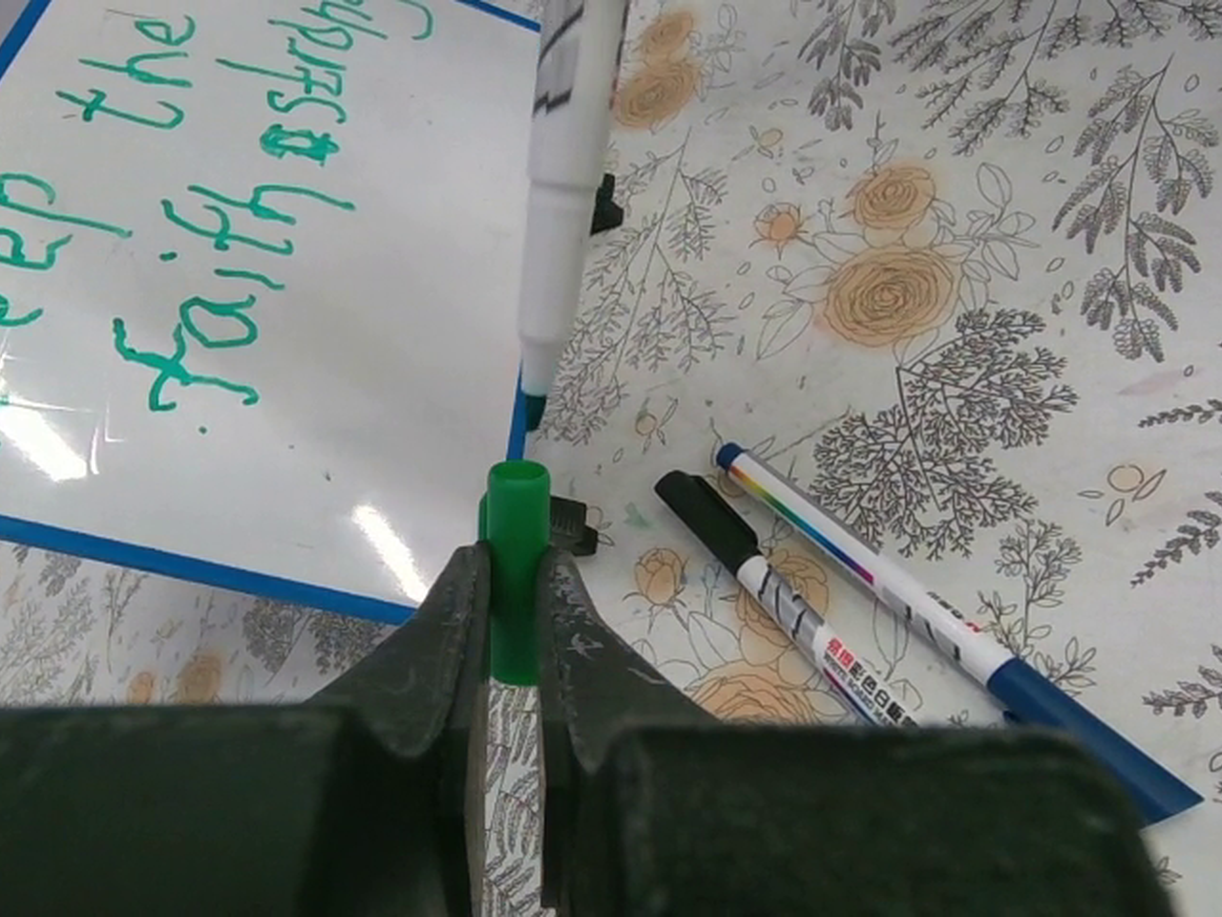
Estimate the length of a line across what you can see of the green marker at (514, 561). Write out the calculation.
Actual size ≈ 3.8 cm
Edges: (514, 461), (514, 684)
Size in pixels = 684 - 461 = 223 px
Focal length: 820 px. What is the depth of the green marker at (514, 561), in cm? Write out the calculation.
Distance from the camera = focal length · actual size / size in pixels = 820 · 3.8 / 223 = 14.0 cm
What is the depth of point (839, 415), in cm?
25.3
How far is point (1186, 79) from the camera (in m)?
0.24
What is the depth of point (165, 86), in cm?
30.6
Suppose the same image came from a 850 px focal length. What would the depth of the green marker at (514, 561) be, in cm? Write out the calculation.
Distance from the camera = focal length · actual size / size in pixels = 850 · 3.8 / 223 = 14.5 cm
